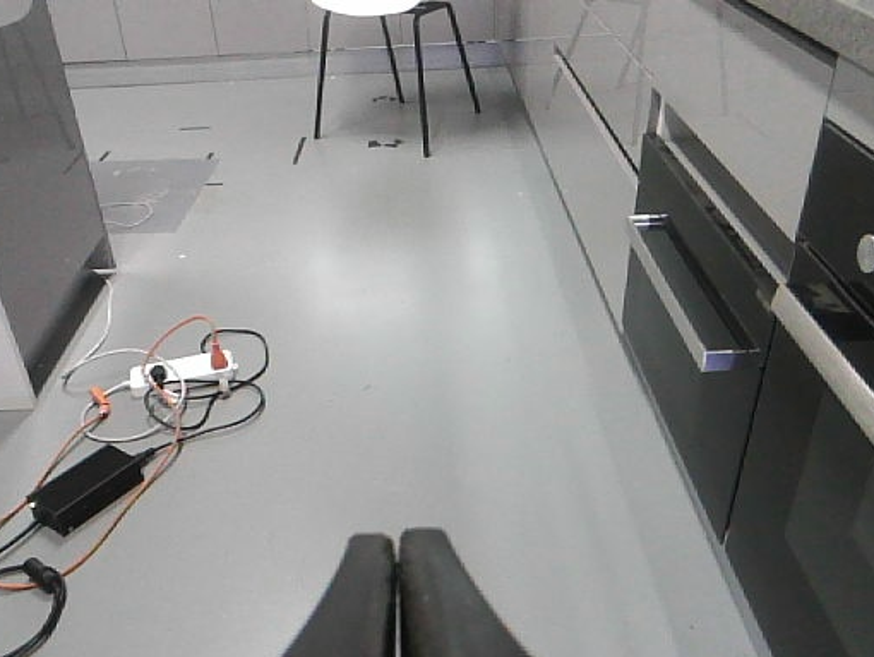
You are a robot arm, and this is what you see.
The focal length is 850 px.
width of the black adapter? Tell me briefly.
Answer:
Best guess: 10 centimeters.
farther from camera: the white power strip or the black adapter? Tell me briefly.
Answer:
The white power strip, by depth.
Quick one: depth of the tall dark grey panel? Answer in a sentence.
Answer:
It's about 167 centimeters away.
